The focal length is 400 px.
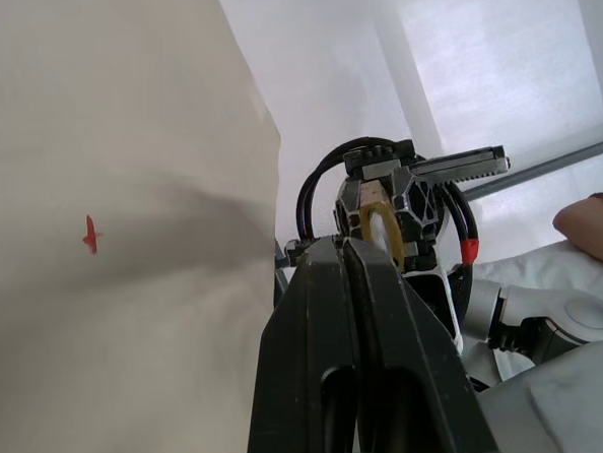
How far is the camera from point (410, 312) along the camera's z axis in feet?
0.222

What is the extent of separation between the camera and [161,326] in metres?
0.163

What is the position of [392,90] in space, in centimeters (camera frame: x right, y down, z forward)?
(19.3, -28.9, 84.9)

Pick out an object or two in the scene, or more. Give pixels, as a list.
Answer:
- padlock (377,225)

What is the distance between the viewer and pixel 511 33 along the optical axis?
82.8 centimetres

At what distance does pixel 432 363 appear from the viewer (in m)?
0.060

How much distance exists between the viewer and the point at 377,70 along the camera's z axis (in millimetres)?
833

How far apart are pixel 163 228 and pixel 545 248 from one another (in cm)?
86.0

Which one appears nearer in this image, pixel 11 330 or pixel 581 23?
pixel 11 330

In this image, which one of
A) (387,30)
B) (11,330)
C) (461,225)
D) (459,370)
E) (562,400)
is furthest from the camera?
(387,30)

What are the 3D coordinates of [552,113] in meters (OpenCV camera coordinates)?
(0.564, -0.255, 0.886)

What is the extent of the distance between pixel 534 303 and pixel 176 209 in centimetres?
31.3

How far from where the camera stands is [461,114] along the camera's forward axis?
0.874 metres

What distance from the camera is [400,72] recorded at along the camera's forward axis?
838mm

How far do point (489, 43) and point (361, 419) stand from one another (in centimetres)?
95.5

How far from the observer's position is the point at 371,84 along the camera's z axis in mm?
841

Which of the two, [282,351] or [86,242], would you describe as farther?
[86,242]

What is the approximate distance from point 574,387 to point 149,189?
0.325m
